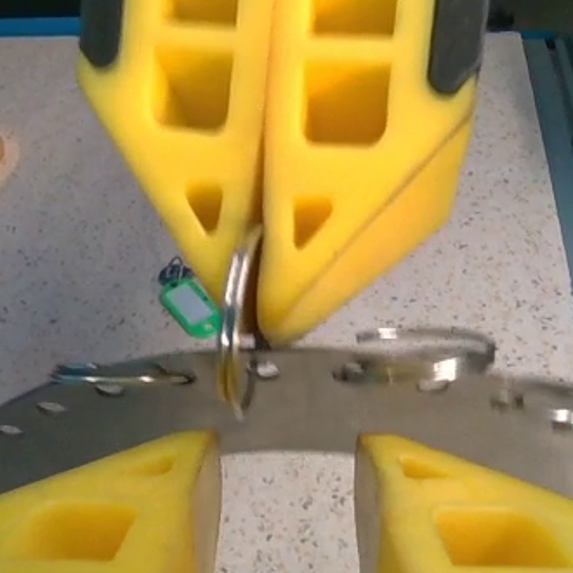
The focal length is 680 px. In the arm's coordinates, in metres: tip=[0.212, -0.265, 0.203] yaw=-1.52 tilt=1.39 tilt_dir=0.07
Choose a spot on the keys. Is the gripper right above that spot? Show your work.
Keys: at (186, 306)
Going straight down, the gripper lands at: (286, 469)
Gap right in the image ≈ -0.077 m
Gap up in the image ≈ 0.225 m
Image right, in the arm's axes = (cos(yaw), sin(yaw)) = (cos(-1.52), sin(-1.52)) = (0.051, -0.999)
Image up, in the arm's axes = (-sin(yaw), cos(yaw)) = (0.999, 0.051)
Move = gap right * image right + gap up * image up = -0.077 * (0.051, -0.999) + 0.225 * (0.999, 0.051) = (0.221, 0.088) m
New position = tip + move = (0.212, -0.265) + (0.221, 0.088) = (0.433, -0.177) m
Distance to move = sqrt(0.221^2 + 0.088^2) = 0.238 m
Lined up (within 0.02 m)? 0.238 >= 0.02, so no
